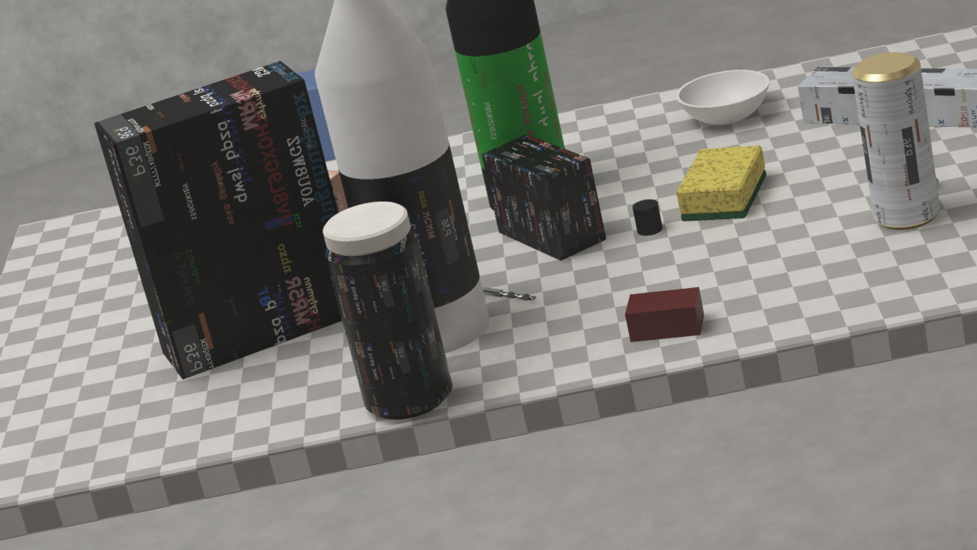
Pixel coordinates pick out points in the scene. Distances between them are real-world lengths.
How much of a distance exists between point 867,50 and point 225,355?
2.362 ft

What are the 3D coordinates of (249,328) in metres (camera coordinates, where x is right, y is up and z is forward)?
(-0.194, -0.043, 1.880)

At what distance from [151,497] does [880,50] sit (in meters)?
0.867

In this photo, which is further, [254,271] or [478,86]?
[478,86]

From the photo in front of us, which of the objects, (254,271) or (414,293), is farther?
(254,271)

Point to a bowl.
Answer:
(723, 96)

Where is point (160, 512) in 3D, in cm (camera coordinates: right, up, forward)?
(-44.5, -32.1, 314.7)

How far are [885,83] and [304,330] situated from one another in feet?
1.667

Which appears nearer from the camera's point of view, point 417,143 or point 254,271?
point 417,143

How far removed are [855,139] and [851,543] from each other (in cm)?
83.3

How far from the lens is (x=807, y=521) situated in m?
2.794

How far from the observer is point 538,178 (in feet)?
6.242

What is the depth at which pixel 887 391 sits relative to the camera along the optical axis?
9.958 feet

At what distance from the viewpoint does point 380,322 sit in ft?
5.555

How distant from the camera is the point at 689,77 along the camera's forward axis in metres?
4.202

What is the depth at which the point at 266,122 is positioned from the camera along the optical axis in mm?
1829

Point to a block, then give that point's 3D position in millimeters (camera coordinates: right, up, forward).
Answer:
[665, 314], at (134, -30, 1754)

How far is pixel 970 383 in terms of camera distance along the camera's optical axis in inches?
118.45

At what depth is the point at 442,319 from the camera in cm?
180.7
